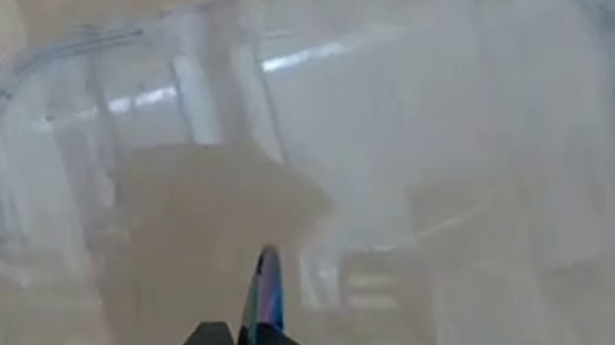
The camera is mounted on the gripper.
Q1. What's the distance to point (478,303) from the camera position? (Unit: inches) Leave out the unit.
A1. 6.3

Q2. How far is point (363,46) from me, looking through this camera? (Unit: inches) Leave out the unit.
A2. 6.2

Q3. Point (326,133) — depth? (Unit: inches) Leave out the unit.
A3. 6.1

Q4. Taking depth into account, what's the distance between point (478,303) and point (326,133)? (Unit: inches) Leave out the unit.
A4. 2.0

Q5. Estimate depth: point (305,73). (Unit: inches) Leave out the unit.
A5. 6.1

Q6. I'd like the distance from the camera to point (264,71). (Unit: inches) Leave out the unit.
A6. 6.1

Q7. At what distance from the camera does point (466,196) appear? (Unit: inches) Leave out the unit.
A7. 6.3

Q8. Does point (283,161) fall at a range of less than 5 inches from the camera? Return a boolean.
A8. false

